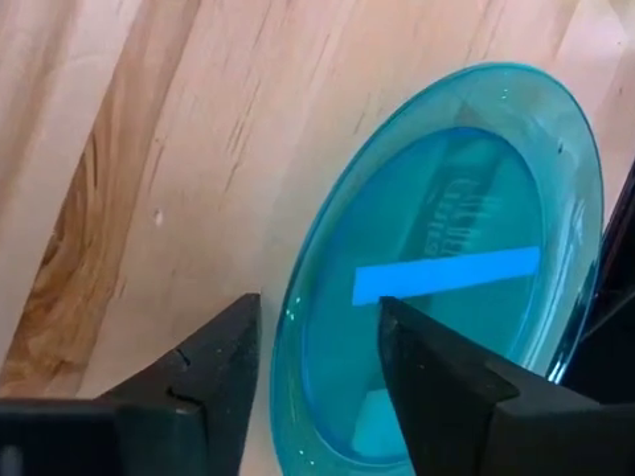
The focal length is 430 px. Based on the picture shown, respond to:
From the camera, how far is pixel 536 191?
16.8cm

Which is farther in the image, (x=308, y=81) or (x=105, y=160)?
(x=308, y=81)

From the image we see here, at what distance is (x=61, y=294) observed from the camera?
76 millimetres

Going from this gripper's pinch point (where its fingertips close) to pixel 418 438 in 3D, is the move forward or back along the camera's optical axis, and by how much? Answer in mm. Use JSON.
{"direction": "back", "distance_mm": 27}

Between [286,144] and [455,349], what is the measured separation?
0.055m

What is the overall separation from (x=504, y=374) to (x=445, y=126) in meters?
0.085

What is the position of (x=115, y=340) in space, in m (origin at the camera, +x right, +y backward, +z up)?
(-0.041, -0.084, -0.021)

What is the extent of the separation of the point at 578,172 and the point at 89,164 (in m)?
0.185

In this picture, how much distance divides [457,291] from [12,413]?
14.3 centimetres

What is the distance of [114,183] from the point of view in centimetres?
7.7

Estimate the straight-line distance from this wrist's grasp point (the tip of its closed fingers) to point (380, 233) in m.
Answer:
0.031

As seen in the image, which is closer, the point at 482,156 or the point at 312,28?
the point at 312,28

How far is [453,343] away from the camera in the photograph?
0.079 metres

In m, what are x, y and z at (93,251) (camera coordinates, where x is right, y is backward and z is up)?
(-0.042, -0.078, -0.003)

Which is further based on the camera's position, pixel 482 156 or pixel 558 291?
pixel 558 291

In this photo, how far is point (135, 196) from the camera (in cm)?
8.0

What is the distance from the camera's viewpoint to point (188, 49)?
0.079m

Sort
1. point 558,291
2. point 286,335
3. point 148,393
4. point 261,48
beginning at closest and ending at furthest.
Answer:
point 148,393
point 261,48
point 286,335
point 558,291

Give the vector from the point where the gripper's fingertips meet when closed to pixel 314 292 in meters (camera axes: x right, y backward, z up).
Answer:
(-0.003, -0.003, 0.006)

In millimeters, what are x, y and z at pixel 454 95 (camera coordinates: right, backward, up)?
(40, -131, 42)

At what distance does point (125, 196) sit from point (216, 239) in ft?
0.069

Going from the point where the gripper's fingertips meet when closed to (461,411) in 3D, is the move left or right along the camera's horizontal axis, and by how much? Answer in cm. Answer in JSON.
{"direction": "right", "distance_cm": 2.1}

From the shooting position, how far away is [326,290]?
11.6cm

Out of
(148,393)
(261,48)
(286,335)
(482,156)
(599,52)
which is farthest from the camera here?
(599,52)

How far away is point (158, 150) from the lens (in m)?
0.080

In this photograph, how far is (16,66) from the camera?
0.064 meters

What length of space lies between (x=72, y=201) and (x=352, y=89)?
0.067 m
